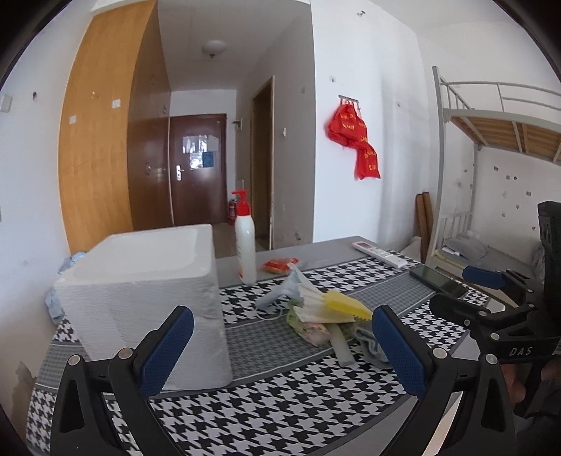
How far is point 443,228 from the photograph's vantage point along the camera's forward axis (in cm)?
132.6

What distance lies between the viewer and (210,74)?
2.383 metres

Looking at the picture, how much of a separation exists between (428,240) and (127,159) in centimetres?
289.5

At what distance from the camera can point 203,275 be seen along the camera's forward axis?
0.541 feet

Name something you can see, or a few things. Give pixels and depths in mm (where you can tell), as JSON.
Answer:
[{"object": "white foam box", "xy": [147, 294], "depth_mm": 152}, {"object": "bunk bed", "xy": [491, 140]}]

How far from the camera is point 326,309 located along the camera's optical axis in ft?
0.993

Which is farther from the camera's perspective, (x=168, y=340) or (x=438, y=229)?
(x=438, y=229)

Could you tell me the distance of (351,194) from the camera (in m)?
1.632

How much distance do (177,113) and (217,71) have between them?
1.103m

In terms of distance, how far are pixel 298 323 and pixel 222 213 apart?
3801 millimetres

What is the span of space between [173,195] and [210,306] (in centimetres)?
381.8

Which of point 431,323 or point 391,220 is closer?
point 431,323

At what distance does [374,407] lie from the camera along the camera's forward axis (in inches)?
7.14

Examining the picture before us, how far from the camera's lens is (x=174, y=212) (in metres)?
3.484

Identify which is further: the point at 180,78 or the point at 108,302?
the point at 180,78

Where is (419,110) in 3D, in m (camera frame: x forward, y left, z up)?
(1.685, -1.517, 1.479)

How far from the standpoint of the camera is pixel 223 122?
10.913 feet

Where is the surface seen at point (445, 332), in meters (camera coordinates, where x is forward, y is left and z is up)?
(0.276, -0.290, -0.156)
